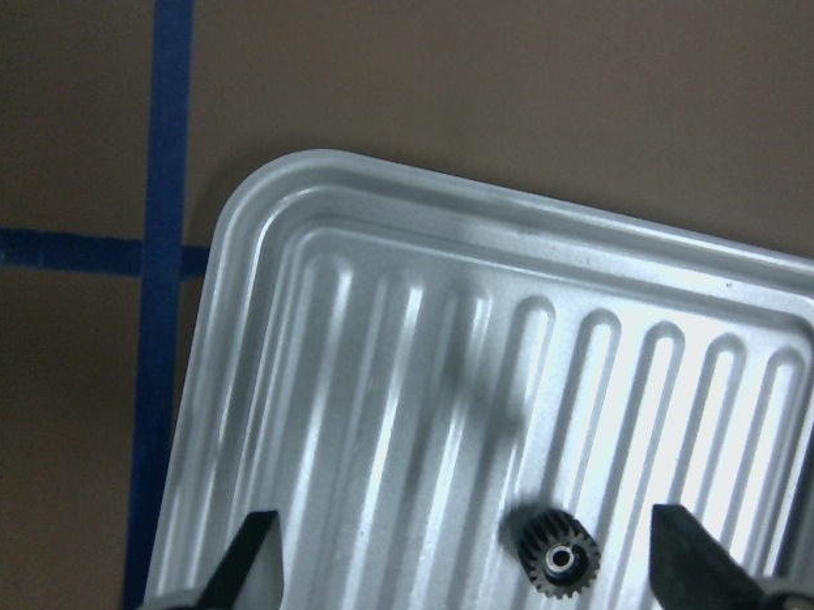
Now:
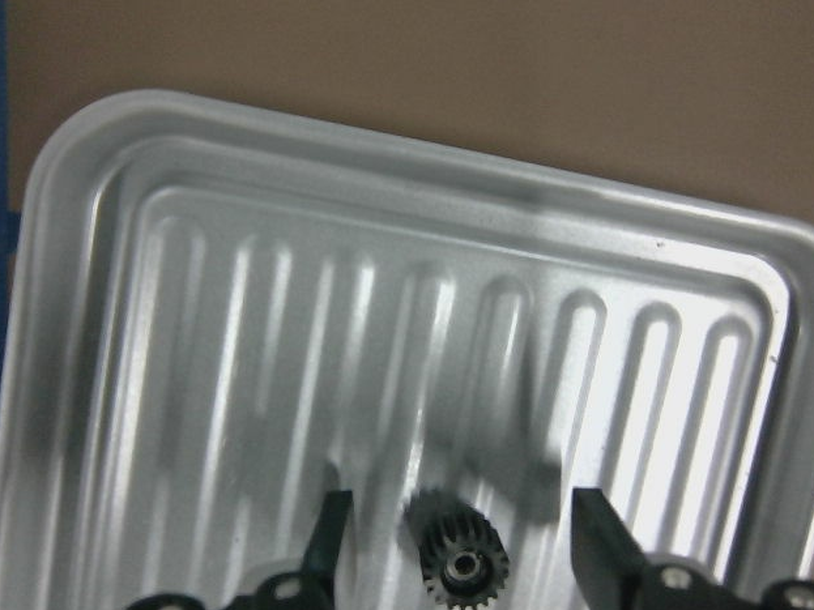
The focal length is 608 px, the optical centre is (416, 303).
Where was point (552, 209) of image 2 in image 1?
[641, 253]
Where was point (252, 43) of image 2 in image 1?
[396, 108]
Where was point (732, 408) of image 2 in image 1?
[785, 426]
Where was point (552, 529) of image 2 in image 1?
[629, 530]
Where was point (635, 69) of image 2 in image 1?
[713, 137]
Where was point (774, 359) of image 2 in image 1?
out of view
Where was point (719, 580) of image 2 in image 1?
[770, 576]
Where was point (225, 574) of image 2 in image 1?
[350, 562]
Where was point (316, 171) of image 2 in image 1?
[447, 218]
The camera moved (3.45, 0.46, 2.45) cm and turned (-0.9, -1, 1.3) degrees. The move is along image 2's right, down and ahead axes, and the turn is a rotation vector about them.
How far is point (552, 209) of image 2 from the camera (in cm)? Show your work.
Match in image 1: (641, 253)
Lens distortion: small
Without the rotation = (641, 253) rotated by (0.9, 1, -1.3) degrees = (652, 238)
Parallax in x = 652 - 552 = 100 px
Pixels from centre = 652 - 416 = 236 px
Depth = (focal length × move right - pixels from centre × move ahead) / parallax = (608 × 3.45 - 236 × 2.45) / 100 = (2097.6 - 578.2) / 100 = 1519.4 / 100 = 15.2 cm
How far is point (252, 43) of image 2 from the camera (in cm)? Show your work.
Match in image 1: (396, 108)
Lens distortion: small
Without the rotation = (396, 108) rotated by (0.9, 1, -1.3) degrees = (402, 98)
Parallax in x = 402 - 252 = 150 px
Pixels from centre = 402 - 416 = -14 px
Depth = (focal length × move right - pixels from centre × move ahead) / parallax = (608 × 3.45 - (-14) × 2.45) / 150 = (2097.6 - (-34.3)) / 150 = 2131.9 / 150 = 14.2 cm
